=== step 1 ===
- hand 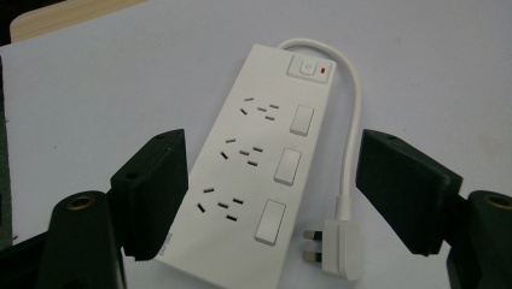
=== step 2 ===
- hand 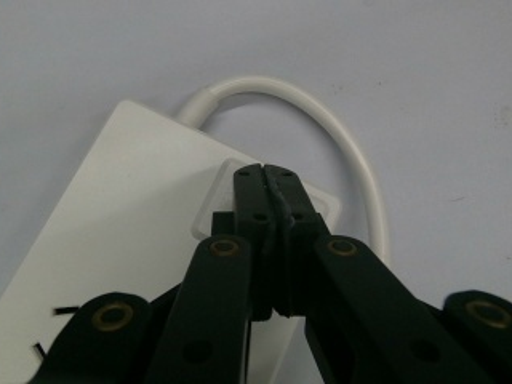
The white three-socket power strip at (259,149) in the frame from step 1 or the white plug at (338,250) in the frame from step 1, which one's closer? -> white plug
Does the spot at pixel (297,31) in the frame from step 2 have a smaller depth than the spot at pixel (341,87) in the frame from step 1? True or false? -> true
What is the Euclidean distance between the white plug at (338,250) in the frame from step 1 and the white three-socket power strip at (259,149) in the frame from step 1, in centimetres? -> 9.1
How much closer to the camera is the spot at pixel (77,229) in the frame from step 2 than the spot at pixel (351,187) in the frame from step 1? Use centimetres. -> 11.0
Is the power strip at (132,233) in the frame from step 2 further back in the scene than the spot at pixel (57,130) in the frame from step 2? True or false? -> false
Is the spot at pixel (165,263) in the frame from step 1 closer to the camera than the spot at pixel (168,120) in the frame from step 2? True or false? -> false
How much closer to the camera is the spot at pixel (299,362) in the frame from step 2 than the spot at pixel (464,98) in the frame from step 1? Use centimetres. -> 12.3
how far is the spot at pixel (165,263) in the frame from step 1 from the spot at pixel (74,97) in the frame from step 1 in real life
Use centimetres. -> 20.9
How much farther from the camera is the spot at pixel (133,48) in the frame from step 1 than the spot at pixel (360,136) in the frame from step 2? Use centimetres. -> 15.2
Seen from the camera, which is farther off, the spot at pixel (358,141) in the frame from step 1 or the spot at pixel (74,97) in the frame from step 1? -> spot at pixel (74,97) in the frame from step 1
